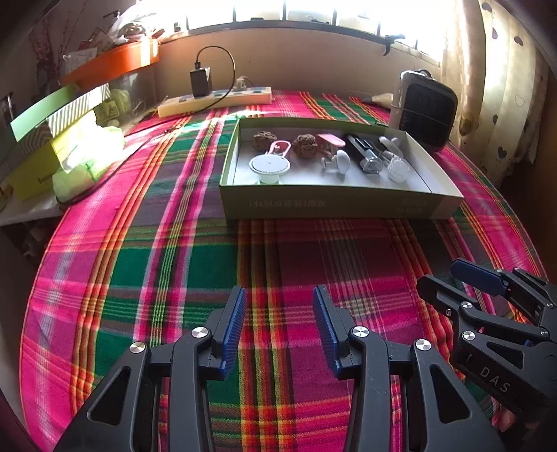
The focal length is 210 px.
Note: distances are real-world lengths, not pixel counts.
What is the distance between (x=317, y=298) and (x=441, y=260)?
0.139m

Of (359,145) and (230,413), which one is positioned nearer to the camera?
(230,413)

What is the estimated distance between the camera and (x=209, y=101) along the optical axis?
366mm

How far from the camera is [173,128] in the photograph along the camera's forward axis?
1.020 feet

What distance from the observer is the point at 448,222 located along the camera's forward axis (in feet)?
0.610

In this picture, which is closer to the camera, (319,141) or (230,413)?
(230,413)

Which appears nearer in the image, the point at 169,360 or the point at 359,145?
the point at 169,360

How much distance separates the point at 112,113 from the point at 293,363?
629 millimetres

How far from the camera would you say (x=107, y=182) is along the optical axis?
222mm

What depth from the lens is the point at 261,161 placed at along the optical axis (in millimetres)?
194

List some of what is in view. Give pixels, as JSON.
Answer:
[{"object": "yellow box", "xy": [31, 174]}]

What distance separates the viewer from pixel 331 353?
0.074 metres

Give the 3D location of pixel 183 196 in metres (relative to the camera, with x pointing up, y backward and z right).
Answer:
(0.040, -0.197, -0.095)

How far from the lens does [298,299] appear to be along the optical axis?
0.136m

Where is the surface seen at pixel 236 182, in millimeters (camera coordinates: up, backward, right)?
(54, -206, -42)

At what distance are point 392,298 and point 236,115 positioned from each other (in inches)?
14.40

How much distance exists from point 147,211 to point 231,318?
15.9 centimetres

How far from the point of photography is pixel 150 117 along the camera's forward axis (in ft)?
1.271
